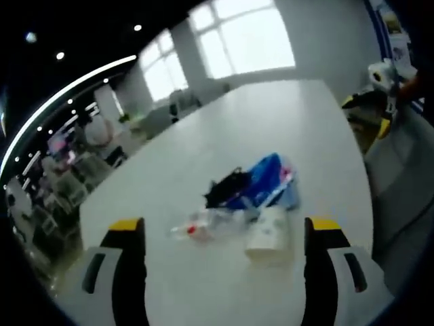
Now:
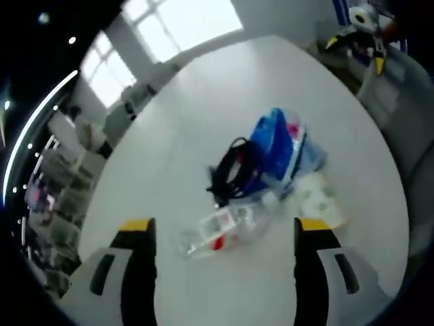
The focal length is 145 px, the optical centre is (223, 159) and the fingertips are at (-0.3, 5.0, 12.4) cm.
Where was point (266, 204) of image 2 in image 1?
[235, 218]
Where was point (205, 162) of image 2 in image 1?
[212, 176]
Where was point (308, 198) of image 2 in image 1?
[262, 223]
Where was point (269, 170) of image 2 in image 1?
[249, 196]
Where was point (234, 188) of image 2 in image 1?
[220, 199]
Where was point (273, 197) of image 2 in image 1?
[241, 215]
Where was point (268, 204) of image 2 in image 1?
[236, 218]
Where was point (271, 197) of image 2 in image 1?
[240, 215]
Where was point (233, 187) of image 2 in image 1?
[219, 198]
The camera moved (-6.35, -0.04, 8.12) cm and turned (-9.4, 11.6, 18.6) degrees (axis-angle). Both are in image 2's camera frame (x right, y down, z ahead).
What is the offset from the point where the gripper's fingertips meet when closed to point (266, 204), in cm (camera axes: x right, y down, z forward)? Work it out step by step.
Same point in image 1: (235, 218)
Lens distortion: small
Corrected for the turn = (235, 218) rotated by (9.4, -11.6, -18.6) degrees = (220, 190)
Shift in x = 220 − 266 = -46 px
Pixels from centre = 220 − 223 = -3 px
Depth = (focal length × move right − pixels from centre × move ahead) ÷ shift = (145 × (-6.35) − (-3) × 8.12) ÷ (-46) = (-920.75 − (-24.36)) ÷ (-46) = -896.39 ÷ (-46) = 19.5 cm
Right of the camera ≈ 6.3 cm
Down from the camera ≈ 6.4 cm
Offset = (right, down, depth) − fingertips = (6.3, 6.4, 19.5) − (-0.3, 5.0, 12.4) = (6.6, 1.4, 7.1) cm
Between the fingers? no
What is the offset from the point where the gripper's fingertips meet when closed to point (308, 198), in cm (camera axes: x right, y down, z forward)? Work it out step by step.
Same point in image 1: (262, 223)
Lens distortion: too large to triangulate
Depth by eye ≈ 15.1 cm
Right of the camera ≈ 10.6 cm
Down from the camera ≈ 4.8 cm
Offset = (right, down, depth) − fingertips = (10.6, 4.8, 15.1) − (-0.3, 5.0, 12.4) = (10.9, -0.2, 2.7) cm
Between the fingers? no
